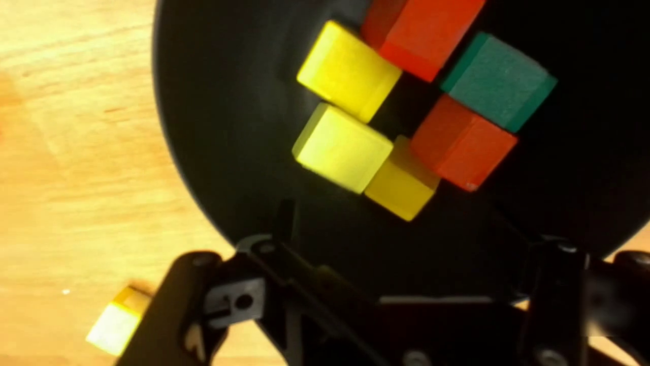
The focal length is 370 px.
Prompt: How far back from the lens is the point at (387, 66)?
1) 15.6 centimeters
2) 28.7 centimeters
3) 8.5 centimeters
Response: 1) 15.6 centimeters

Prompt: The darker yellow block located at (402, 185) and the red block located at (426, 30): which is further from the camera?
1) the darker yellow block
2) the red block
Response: 1) the darker yellow block

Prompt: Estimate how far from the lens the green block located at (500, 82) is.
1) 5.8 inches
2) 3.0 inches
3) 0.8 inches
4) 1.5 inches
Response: 1) 5.8 inches

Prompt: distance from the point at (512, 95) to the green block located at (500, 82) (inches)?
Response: 0.3 inches

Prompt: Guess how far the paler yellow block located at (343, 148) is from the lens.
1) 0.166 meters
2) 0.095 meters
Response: 1) 0.166 meters

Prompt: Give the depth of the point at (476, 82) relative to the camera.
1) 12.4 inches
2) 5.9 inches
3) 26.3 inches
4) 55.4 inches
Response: 2) 5.9 inches

